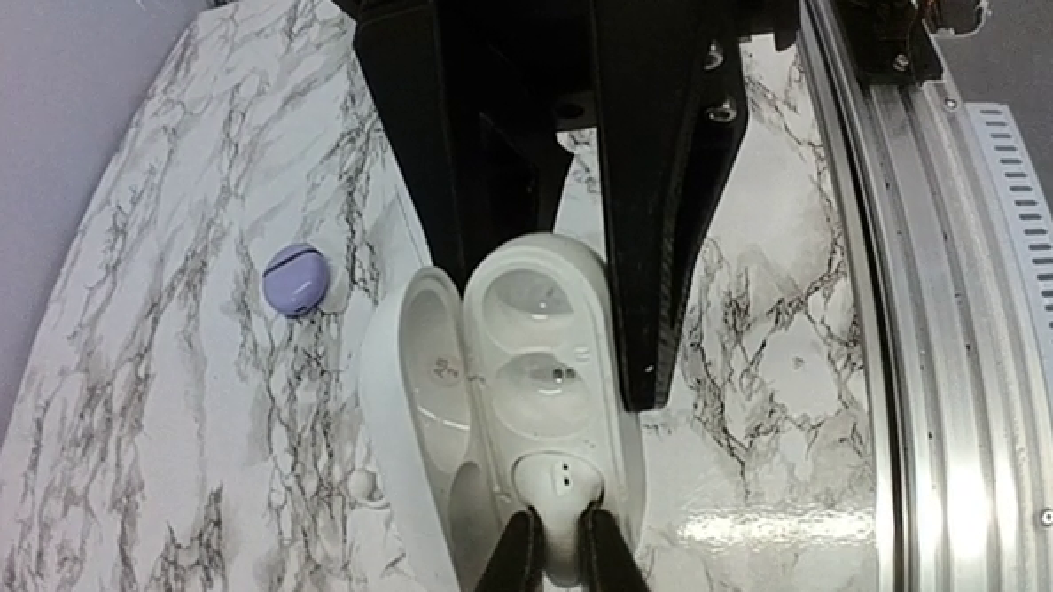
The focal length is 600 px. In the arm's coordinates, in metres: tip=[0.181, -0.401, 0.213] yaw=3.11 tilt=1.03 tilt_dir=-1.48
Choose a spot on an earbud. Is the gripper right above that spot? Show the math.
Earbud: at (559, 486)
Spot straight below the gripper: (562, 536)
Offset right in the image ~ 0.002 m
Offset up in the image ~ 0.008 m
Image right, in the arm's axes = (cos(yaw), sin(yaw)) = (cos(3.11), sin(3.11)) = (-1.000, 0.032)
Image up, in the arm's axes = (-sin(yaw), cos(yaw)) = (-0.032, -1.000)
Move = offset right * image right + offset up * image up = 0.002 * (-1.000, 0.032) + 0.008 * (-0.032, -1.000) = (-0.002, -0.008) m
New position = tip + move = (0.181, -0.401) + (-0.002, -0.008) = (0.179, -0.409) m
Distance to move = sqrt((-0.002)**2 + (-0.008)**2) = 0.008 m
Lined up (within 0.02 m)? 0.008 < 0.02, so yes
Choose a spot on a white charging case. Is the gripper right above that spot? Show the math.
White charging case: at (493, 380)
Spot straight below the gripper: (562, 536)
Offset right in the image ~ -0.007 m
Offset up in the image ~ 0.024 m
Image right, in the arm's axes = (cos(yaw), sin(yaw)) = (cos(3.11), sin(3.11)) = (-1.000, 0.032)
Image up, in the arm's axes = (-sin(yaw), cos(yaw)) = (-0.032, -1.000)
Move = offset right * image right + offset up * image up = -0.007 * (-1.000, 0.032) + 0.024 * (-0.032, -1.000) = (0.006, -0.024) m
New position = tip + move = (0.181, -0.401) + (0.006, -0.024) = (0.187, -0.425) m
Distance to move = sqrt(0.006**2 + (-0.024)**2) = 0.025 m
Lined up (within 0.02 m)? 0.025 >= 0.02, so no
